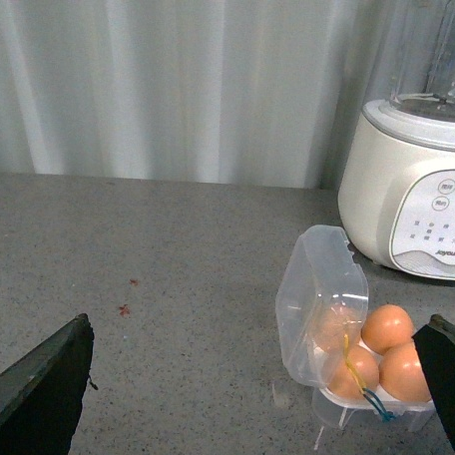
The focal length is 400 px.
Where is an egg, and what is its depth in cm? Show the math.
Pixel: (389, 328)
Endpoints: (363, 339), (409, 316)
Size in pixels = sqrt((409 - 363)**2 + (339 - 316)**2) = 51 px
Actual size ~ 4.4 cm
Distance from the camera = focal length * actual size / size in pixels = 400 * 4.4 / 51 = 34.5 cm
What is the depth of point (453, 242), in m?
0.42
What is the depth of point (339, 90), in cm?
61.0
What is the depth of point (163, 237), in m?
0.54
